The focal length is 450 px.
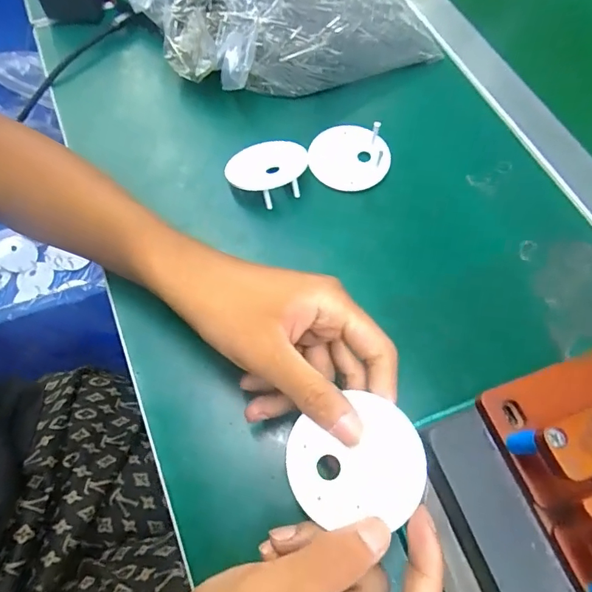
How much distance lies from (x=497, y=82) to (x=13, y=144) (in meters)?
0.407

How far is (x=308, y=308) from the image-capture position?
225mm

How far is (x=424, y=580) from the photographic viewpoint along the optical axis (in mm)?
191

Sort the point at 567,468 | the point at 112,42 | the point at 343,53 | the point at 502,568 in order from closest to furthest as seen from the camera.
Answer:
the point at 567,468 < the point at 502,568 < the point at 343,53 < the point at 112,42

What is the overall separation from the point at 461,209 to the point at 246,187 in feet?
0.543

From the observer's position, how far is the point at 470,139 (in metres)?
0.377

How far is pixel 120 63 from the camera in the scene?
15.35 inches

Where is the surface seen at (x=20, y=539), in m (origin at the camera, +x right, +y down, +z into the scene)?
(-0.209, 0.184, 0.338)

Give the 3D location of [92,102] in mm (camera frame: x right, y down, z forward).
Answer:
(-182, -173, 380)

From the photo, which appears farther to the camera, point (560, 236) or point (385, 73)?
point (385, 73)

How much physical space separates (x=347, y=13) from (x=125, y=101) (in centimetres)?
20.4

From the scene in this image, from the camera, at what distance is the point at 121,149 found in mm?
365

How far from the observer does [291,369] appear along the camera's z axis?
0.218 meters

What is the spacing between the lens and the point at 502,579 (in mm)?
208

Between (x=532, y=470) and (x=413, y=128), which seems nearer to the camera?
(x=532, y=470)

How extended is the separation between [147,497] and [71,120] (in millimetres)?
338

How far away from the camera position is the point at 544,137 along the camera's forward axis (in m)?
0.378

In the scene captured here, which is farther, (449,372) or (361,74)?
(361,74)

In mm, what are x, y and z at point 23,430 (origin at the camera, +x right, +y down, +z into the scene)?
(-225, 110, 362)

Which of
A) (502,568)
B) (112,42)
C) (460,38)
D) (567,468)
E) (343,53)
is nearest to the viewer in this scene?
(567,468)

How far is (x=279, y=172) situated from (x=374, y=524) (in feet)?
0.764

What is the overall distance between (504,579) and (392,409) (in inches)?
3.26

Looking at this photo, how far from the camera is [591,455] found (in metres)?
0.182
